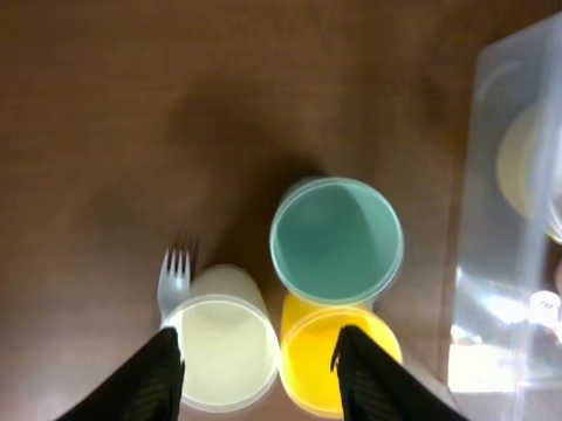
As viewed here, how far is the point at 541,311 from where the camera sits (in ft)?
1.10

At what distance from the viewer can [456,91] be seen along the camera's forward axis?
0.29 metres

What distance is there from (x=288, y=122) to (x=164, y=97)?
94 millimetres

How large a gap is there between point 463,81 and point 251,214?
0.619 feet

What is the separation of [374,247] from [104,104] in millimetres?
217

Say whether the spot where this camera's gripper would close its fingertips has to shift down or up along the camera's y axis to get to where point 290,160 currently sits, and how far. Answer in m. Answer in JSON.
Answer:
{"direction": "up", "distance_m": 0.072}

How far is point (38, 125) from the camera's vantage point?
10.83 inches

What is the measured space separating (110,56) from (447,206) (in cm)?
28.2

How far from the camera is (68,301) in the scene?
0.31 meters

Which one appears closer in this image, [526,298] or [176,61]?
[176,61]

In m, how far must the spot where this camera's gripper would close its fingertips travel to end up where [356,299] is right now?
0.15

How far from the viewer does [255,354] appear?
0.797 ft

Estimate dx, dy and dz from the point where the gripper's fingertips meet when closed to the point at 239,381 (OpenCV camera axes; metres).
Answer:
(-0.022, 0.077, 0.149)

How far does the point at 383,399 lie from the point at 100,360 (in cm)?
32.4

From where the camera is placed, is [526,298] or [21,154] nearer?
[21,154]

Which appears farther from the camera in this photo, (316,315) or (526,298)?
(526,298)

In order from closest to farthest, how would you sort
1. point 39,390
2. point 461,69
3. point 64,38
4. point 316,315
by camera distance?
point 316,315
point 64,38
point 461,69
point 39,390

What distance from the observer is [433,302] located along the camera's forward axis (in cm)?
32.8

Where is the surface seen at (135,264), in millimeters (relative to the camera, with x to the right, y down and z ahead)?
(-119, 44, 303)

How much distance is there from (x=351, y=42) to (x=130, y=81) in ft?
0.54

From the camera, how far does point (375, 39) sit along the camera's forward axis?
10.96 inches

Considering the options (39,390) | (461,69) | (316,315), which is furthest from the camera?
(39,390)

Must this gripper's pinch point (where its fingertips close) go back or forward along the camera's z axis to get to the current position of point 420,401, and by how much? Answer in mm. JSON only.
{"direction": "back", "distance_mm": 35}

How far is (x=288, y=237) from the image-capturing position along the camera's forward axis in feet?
0.96

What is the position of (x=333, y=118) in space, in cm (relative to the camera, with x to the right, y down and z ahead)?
(3.9, -6.9, 28.9)

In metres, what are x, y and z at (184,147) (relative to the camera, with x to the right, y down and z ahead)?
(-0.074, -0.048, 0.286)

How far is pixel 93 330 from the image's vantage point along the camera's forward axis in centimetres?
31.3
